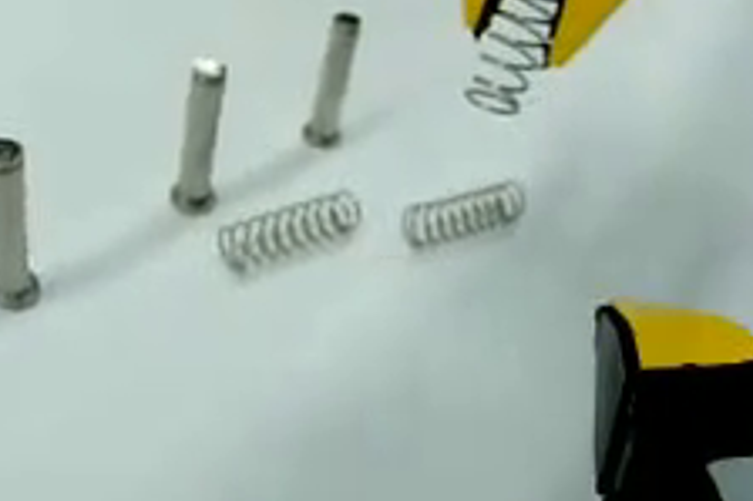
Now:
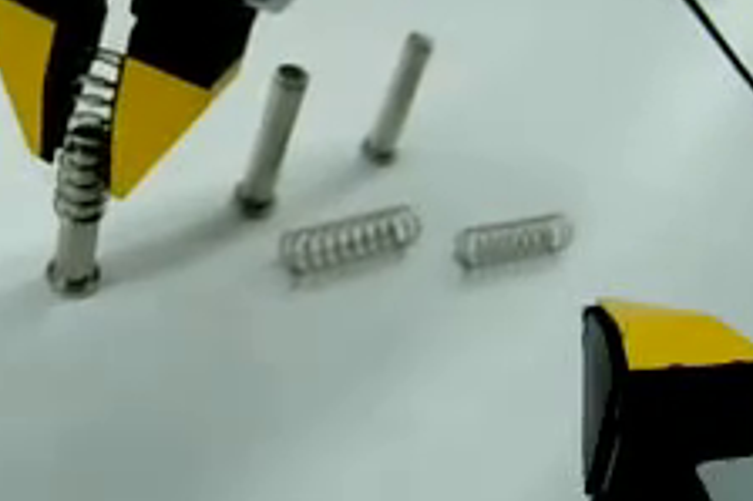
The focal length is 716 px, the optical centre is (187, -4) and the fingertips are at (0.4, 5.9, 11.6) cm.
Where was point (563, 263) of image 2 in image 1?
[517, 233]
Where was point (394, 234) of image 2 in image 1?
[336, 219]
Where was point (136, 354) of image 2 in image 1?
[84, 360]
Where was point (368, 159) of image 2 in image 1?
[306, 145]
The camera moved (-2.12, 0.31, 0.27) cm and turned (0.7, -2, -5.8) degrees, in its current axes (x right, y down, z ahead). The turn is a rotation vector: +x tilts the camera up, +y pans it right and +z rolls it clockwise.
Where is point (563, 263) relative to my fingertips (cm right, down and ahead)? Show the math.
Same point in image 1: (517, 233)
Lens distortion: too large to triangulate
Estimated depth: about 25.0 cm
Right of the camera: about 15.4 cm
Down from the camera: about 11.0 cm
From the fingertips = (right, down, depth) - fingertips = (15.4, 11.0, 25.0) - (0.4, 5.9, 11.6) = (15.0, 5.1, 13.4) cm
Between the fingers? no
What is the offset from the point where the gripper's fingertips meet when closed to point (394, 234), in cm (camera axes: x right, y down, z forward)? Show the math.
Same point in image 1: (336, 219)
Lens distortion: too large to triangulate
Estimated depth: about 24.7 cm
Right of the camera: about 7.7 cm
Down from the camera: about 8.8 cm
From the fingertips = (right, down, depth) - fingertips = (7.7, 8.8, 24.7) - (0.4, 5.9, 11.6) = (7.3, 2.9, 13.1) cm
Between the fingers? no
